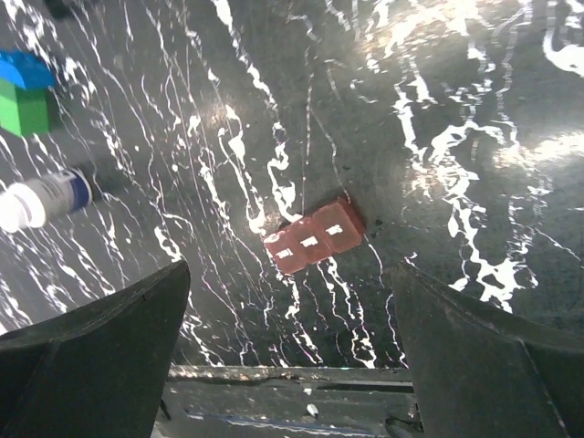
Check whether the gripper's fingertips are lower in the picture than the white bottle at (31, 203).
yes
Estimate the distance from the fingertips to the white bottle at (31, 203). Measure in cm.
34.9 cm
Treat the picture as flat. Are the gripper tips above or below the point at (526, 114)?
below
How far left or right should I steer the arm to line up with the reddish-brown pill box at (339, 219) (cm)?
3.9 cm right
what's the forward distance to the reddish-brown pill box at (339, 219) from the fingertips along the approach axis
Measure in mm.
105 mm
